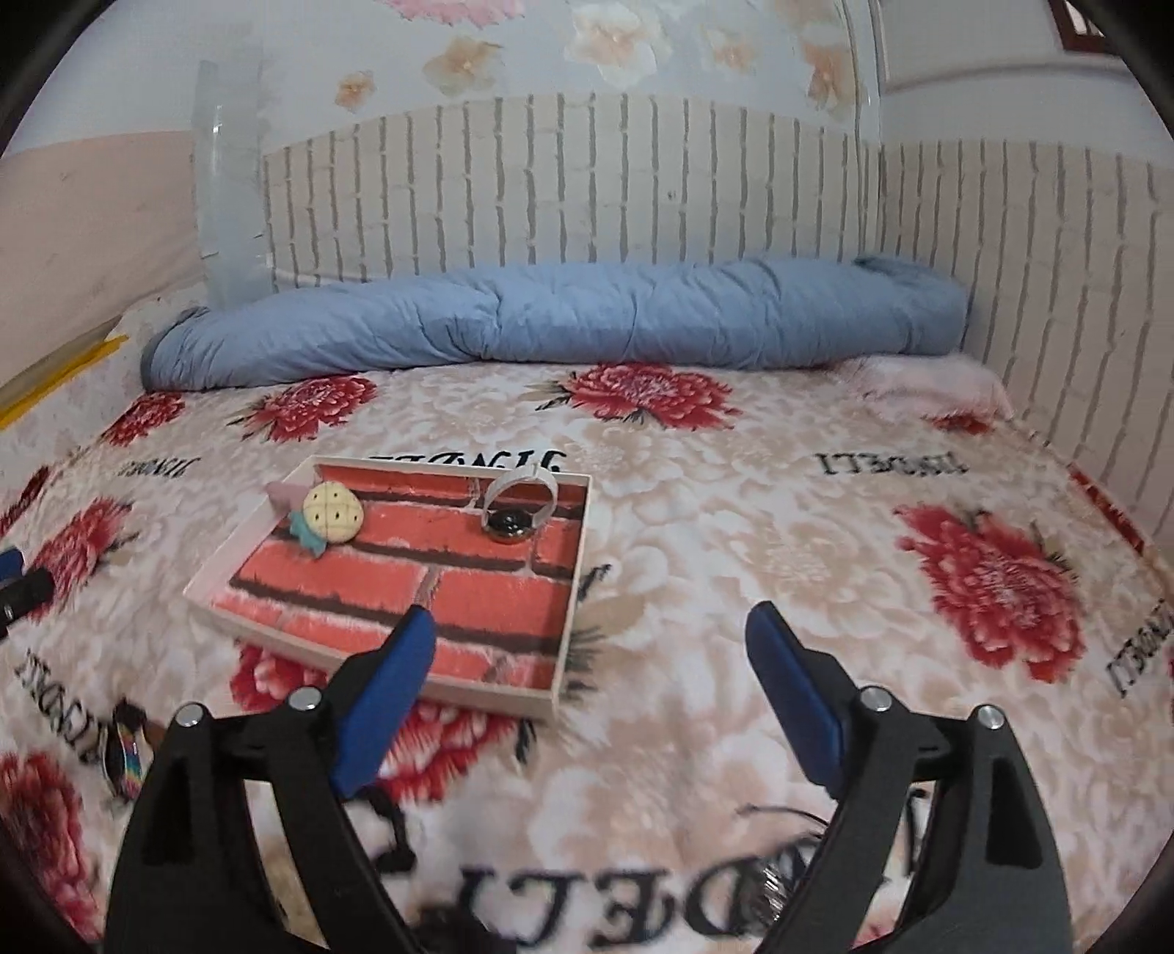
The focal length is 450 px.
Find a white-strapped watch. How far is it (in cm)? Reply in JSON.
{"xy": [511, 525], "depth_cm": 40.1}
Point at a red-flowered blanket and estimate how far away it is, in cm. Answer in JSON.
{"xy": [963, 571], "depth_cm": 33.5}
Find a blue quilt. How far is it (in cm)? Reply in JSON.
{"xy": [752, 312], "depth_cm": 75.0}
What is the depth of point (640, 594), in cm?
34.2
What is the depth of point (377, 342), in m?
0.759
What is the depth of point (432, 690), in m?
0.247
